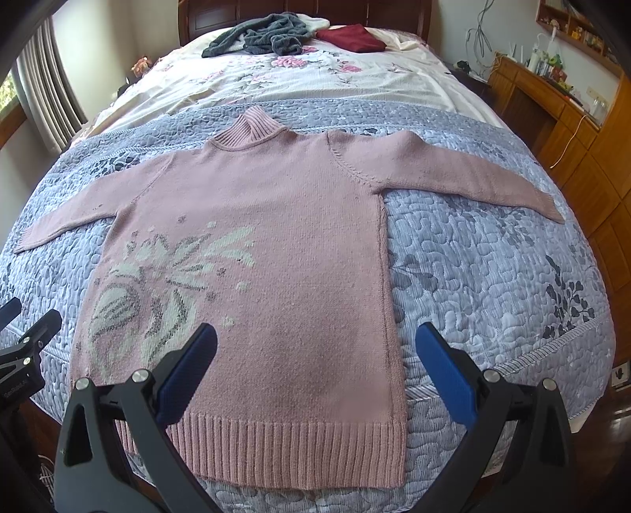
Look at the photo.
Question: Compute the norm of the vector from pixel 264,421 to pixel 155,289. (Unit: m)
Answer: 0.203 m

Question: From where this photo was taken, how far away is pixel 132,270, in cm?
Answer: 25.9 cm

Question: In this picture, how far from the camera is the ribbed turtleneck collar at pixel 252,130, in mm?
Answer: 429 mm

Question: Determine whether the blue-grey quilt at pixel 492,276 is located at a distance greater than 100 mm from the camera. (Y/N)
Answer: Y

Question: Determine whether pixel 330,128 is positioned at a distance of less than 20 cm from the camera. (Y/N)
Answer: N

